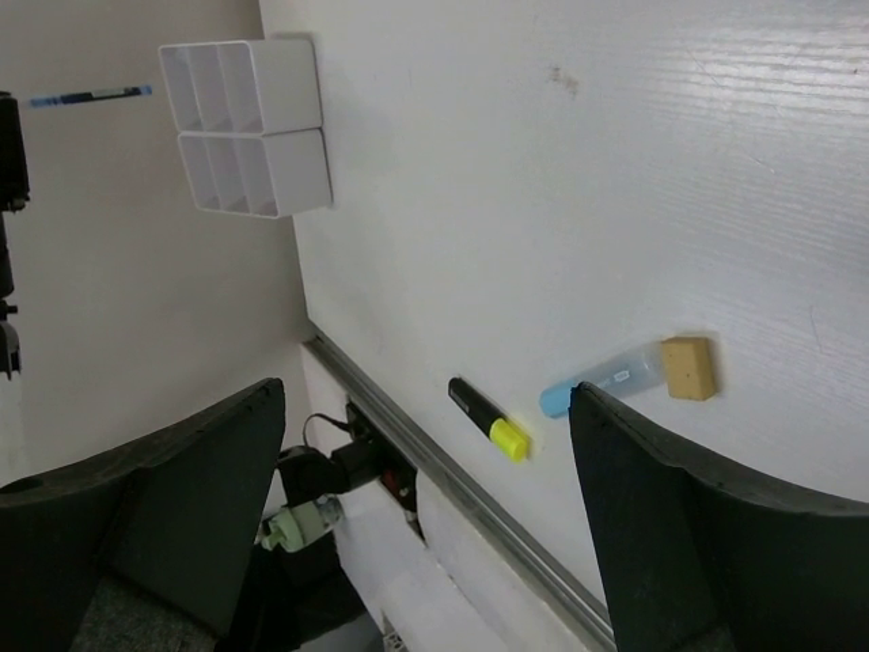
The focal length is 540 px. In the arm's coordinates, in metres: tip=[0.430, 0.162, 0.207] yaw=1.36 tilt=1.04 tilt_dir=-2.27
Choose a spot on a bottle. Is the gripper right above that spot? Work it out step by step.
Bottle: at (634, 370)
Going straight down, the gripper lands at: (778, 266)
Offset right in the image ≈ -0.060 m
Offset up in the image ≈ -0.083 m
Image right, in the arm's axes = (cos(yaw), sin(yaw)) = (cos(1.36), sin(1.36)) = (0.209, 0.978)
Image up, in the arm's axes = (-sin(yaw), cos(yaw)) = (-0.978, 0.209)
Move = offset right · image right + offset up · image up = -0.060 · (0.209, 0.978) + (-0.083) · (-0.978, 0.209) = (0.069, -0.076) m
New position = tip + move = (0.430, 0.162) + (0.069, -0.076) = (0.499, 0.086) m
Distance to move = √(0.069² + (-0.076)²) = 0.103 m
Lined up (within 0.02 m)? 0.103 ≥ 0.02, so no
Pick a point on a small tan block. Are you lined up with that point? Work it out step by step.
Small tan block: at (689, 374)
Going straight down, the gripper lands at: (778, 266)
Offset right in the image ≈ -0.025 m
Offset up in the image ≈ -0.067 m
Image right, in the arm's axes = (cos(yaw), sin(yaw)) = (cos(1.36), sin(1.36)) = (0.209, 0.978)
Image up, in the arm's axes = (-sin(yaw), cos(yaw)) = (-0.978, 0.209)
Move = offset right · image right + offset up · image up = -0.025 · (0.209, 0.978) + (-0.067) · (-0.978, 0.209) = (0.060, -0.038) m
New position = tip + move = (0.430, 0.162) + (0.060, -0.038) = (0.490, 0.124) m
Distance to move = √(0.060² + (-0.038)²) = 0.071 m
Lined up (within 0.02 m)? 0.071 ≥ 0.02, so no
